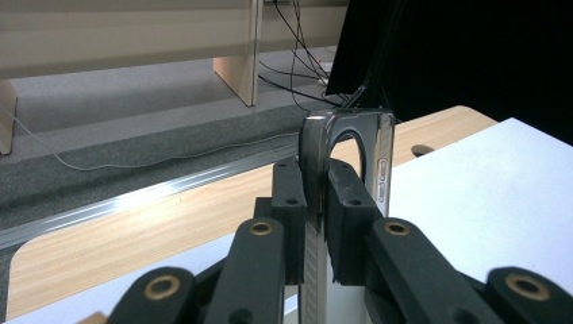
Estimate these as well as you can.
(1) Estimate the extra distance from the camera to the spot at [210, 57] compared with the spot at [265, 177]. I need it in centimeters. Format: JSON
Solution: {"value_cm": 109.8}
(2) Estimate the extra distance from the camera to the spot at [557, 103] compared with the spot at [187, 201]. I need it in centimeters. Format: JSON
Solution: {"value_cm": 56.1}
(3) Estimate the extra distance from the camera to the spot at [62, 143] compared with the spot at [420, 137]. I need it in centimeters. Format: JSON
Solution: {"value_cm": 85.9}
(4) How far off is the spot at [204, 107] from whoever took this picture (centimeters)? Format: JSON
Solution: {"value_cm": 175.0}
